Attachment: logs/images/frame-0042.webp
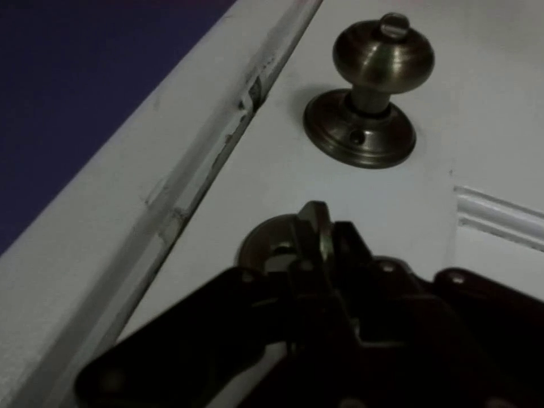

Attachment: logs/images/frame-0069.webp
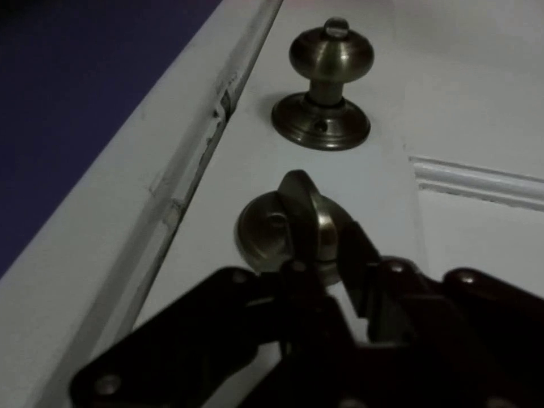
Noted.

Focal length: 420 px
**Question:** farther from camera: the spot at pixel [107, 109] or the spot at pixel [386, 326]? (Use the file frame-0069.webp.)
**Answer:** The spot at pixel [107, 109] is the farther one.

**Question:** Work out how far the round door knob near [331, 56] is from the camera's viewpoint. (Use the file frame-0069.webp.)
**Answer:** Somewhere near 9.7 in.

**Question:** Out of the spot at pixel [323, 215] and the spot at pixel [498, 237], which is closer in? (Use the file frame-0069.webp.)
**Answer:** The spot at pixel [323, 215], I think.

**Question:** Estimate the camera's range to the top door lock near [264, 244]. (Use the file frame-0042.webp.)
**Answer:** The top door lock near [264, 244] sits about 7.4 in away.

